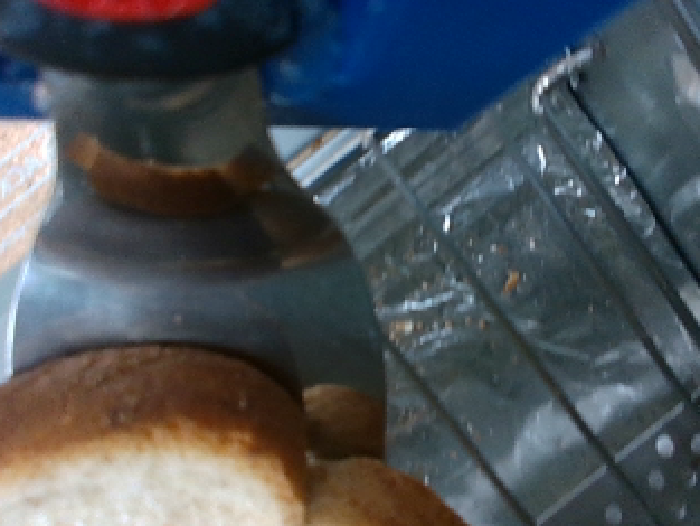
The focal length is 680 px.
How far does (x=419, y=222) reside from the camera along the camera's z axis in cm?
17.8

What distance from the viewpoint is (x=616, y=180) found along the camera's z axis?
17.9cm

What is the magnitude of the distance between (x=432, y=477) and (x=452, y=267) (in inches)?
2.39

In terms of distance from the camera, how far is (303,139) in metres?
0.170

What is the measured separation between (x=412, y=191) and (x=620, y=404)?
8.7cm

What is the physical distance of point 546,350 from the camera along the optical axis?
0.189m

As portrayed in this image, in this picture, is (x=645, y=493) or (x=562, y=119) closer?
(x=562, y=119)

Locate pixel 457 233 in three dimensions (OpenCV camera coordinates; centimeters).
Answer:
(2.8, -0.8, 18.0)

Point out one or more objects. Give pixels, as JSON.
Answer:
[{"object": "toast", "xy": [128, 453]}, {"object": "wire rack", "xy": [519, 307]}]

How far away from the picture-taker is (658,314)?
0.189 m

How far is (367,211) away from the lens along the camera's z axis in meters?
0.165

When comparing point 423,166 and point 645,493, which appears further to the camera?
point 645,493

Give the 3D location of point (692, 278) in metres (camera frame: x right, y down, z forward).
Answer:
(0.094, 0.004, 0.187)

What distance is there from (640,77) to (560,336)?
2.95 inches

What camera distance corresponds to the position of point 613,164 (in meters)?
0.178

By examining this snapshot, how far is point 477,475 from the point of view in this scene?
0.195 meters

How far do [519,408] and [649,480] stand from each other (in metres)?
0.043
